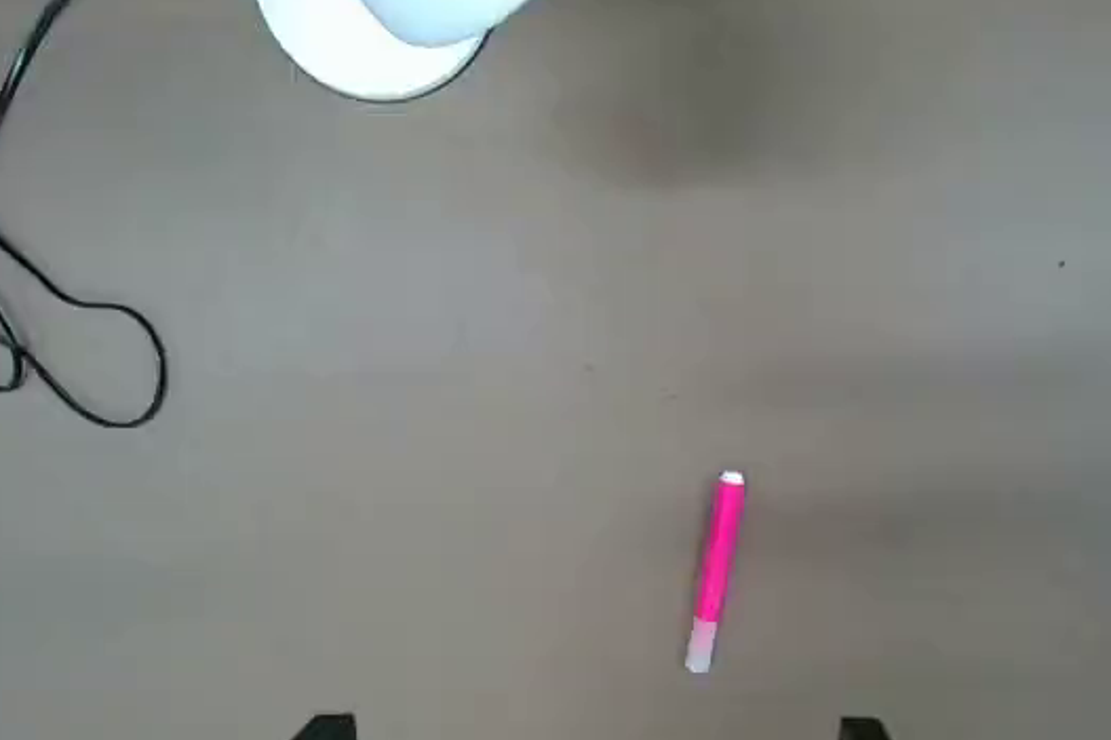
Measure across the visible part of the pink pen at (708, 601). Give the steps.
True size ≈ 13.6 cm
Endpoints: (696, 673), (733, 470)
Size in the image = √((733 − 696)² + (673 − 470)²) = 206 px
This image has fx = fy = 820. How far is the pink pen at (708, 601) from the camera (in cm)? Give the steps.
Distance = focal length × true size / size in the image = 820 × 13.6 / 206 = 54.1 cm
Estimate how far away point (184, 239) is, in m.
0.495
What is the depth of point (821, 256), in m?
0.501
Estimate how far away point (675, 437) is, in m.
0.517
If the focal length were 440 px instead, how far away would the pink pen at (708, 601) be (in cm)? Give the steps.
Distance = focal length × true size / size in the image = 440 × 13.6 / 206 = 29.0 cm
